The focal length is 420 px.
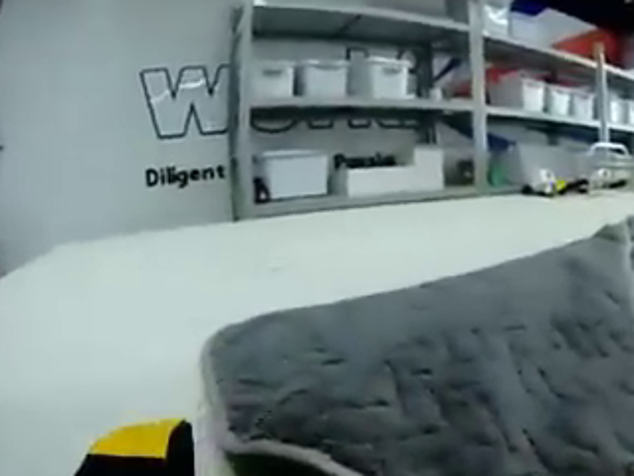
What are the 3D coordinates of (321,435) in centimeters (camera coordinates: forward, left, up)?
(11.7, 0.1, -5.9)

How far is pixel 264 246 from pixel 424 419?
0.55 m

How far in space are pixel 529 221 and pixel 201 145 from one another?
2315 millimetres

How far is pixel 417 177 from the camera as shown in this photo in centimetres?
268.1

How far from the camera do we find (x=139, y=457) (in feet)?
0.29

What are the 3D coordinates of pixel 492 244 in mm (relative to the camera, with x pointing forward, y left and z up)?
(530, -234, -9)

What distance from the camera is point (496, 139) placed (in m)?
3.33

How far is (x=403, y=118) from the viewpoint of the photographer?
3.05 metres

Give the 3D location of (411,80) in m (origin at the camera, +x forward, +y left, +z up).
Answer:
(3.058, -0.685, 1.231)

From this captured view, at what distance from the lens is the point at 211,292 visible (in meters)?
0.42

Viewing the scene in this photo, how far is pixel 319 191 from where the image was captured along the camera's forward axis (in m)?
2.55

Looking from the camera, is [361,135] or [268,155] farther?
[361,135]

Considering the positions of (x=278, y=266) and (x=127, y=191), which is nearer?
(x=278, y=266)

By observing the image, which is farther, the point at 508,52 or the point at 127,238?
the point at 508,52

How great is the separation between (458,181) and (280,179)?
1.44 metres

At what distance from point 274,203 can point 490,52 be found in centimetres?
210.4

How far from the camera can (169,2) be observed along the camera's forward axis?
2.42 m

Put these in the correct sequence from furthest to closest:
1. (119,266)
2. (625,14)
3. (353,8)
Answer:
(625,14)
(353,8)
(119,266)

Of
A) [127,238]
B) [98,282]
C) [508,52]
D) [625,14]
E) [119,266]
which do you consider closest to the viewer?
[98,282]

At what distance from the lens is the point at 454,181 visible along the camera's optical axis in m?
3.06

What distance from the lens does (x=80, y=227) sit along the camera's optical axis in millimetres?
2380

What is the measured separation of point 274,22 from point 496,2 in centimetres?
160.6

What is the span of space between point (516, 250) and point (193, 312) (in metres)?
0.37
